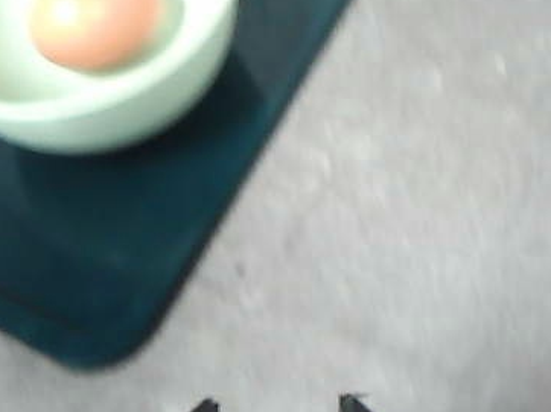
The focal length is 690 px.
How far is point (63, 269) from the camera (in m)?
0.274
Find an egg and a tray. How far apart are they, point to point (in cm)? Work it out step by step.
Egg: at (96, 14), depth ≈ 28.3 cm
Tray: at (72, 253), depth ≈ 27.8 cm
Offset in the image plane ≈ 9.8 cm
Depth offset = 28.3 − 27.8 = 0.5 cm
Total distance = √(offset in the image plane² + depth offset²) = √(9.8² + 0.5²) = 9.8 cm
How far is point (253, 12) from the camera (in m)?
0.325
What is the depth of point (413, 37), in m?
0.312
